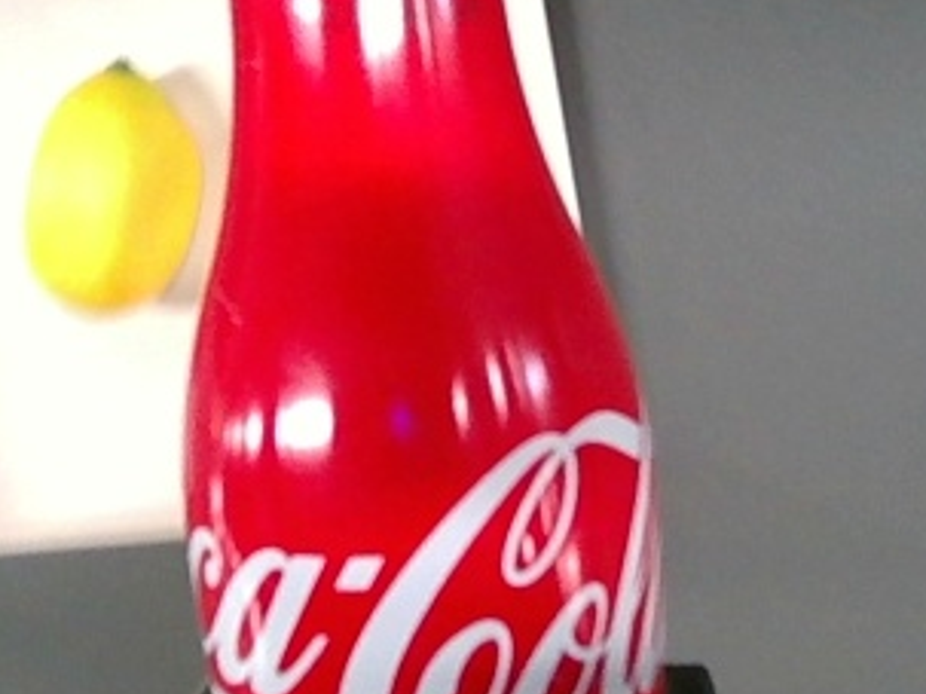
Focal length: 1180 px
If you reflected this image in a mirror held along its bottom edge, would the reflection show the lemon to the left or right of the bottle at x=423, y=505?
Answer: left
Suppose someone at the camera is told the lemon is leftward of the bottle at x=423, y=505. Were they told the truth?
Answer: yes
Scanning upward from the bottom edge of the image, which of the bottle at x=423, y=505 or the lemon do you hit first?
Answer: the bottle
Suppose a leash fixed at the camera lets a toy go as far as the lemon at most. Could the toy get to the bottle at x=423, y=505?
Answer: yes
